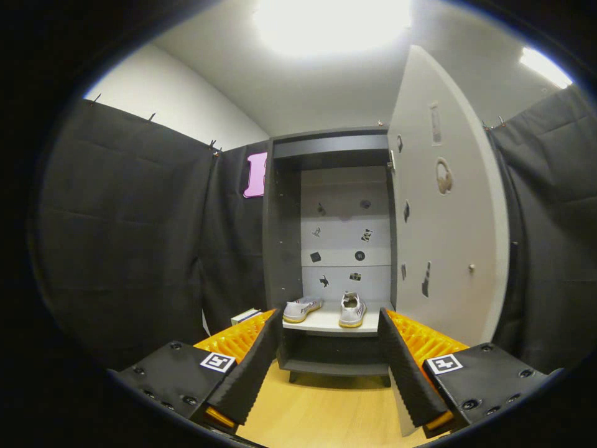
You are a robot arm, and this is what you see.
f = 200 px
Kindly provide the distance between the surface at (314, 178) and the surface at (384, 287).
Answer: They're about 57.4 cm apart.
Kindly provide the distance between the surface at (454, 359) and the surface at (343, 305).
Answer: They're about 51.2 cm apart.
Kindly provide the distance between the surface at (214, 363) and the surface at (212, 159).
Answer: They're about 130.3 cm apart.
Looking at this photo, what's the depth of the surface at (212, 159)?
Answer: About 114.2 cm from the camera.
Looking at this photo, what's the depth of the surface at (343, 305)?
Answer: 52.0 cm or so.
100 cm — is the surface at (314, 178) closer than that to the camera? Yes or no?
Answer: Yes.
